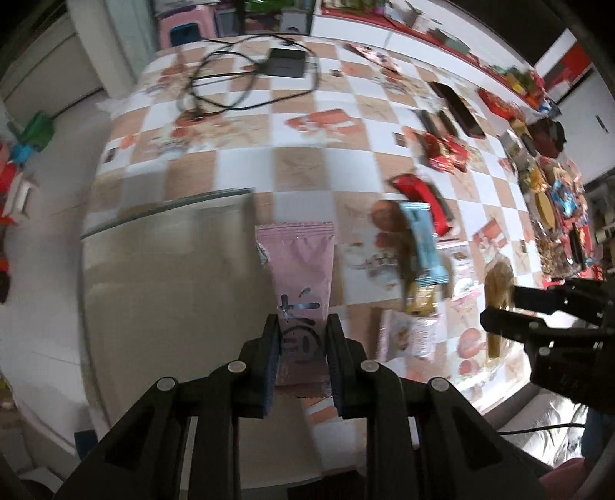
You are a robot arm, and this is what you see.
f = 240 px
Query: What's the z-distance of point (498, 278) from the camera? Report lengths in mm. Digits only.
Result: 127
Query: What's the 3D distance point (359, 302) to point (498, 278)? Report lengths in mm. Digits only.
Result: 142
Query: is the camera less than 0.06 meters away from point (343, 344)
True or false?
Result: False
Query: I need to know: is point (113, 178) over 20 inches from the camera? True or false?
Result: False
